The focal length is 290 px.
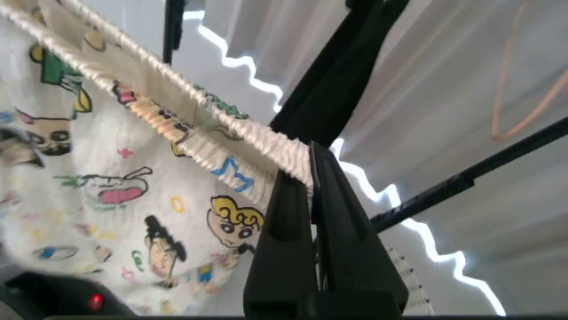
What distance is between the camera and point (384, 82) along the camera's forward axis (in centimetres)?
104.0

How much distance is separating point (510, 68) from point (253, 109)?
945 mm

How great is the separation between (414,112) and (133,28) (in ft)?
4.151

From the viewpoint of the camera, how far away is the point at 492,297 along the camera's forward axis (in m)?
1.228

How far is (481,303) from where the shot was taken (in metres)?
1.251

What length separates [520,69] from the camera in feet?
2.589

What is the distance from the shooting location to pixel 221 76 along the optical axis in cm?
136.2

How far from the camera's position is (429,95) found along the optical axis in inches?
38.37

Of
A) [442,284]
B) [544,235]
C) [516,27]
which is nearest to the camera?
[516,27]

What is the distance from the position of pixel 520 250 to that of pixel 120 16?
1918 millimetres

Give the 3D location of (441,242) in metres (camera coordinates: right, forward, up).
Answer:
(0.690, 1.232, -0.360)

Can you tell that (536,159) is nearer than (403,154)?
Yes

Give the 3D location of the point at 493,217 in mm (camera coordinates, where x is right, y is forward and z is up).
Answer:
(774, 1039, -214)

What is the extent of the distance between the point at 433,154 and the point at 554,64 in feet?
1.390

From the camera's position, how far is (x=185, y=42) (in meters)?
1.376

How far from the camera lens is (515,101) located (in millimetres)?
836

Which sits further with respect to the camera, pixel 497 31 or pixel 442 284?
pixel 442 284

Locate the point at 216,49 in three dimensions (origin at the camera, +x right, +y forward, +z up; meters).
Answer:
(-0.324, 1.408, 0.538)

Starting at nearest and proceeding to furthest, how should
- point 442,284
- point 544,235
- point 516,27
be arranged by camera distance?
point 516,27 < point 544,235 < point 442,284

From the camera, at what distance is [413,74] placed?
3.181ft

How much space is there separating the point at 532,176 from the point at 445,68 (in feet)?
1.443

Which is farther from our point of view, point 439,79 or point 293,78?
point 293,78

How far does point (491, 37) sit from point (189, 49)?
1.192 metres
